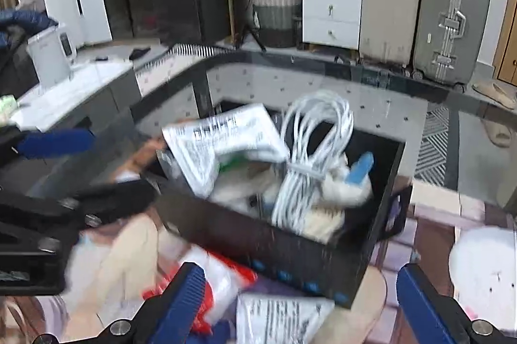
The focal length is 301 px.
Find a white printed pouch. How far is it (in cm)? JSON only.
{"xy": [219, 141], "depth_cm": 21.0}
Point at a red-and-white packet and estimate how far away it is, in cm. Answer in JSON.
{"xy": [219, 282], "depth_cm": 20.0}
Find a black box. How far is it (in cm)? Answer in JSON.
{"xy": [287, 243], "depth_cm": 17.6}
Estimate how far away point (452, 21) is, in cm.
116.9
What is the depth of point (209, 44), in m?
1.92
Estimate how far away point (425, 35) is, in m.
1.31
